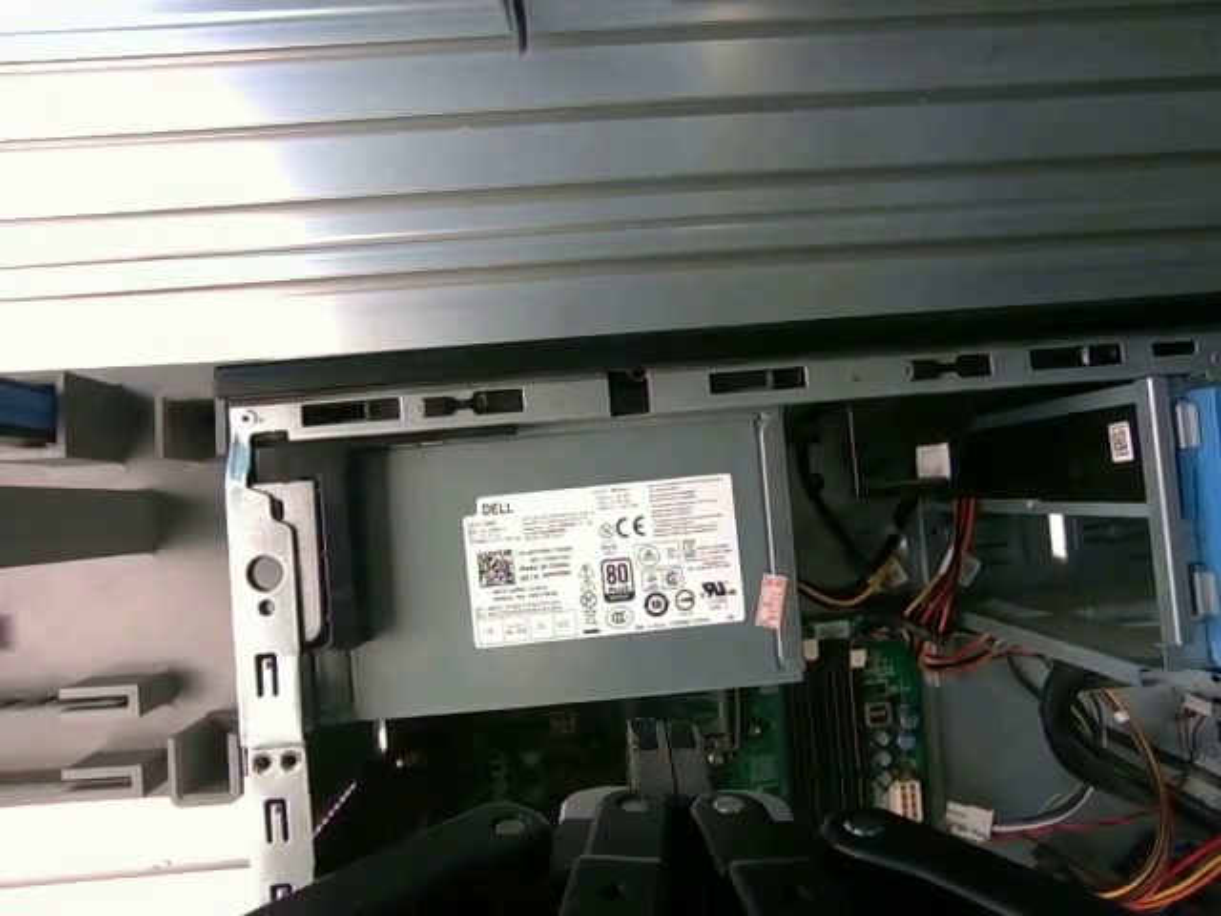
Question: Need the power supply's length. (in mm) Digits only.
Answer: 121

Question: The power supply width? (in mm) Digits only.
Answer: 76

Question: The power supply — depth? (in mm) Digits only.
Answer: 215

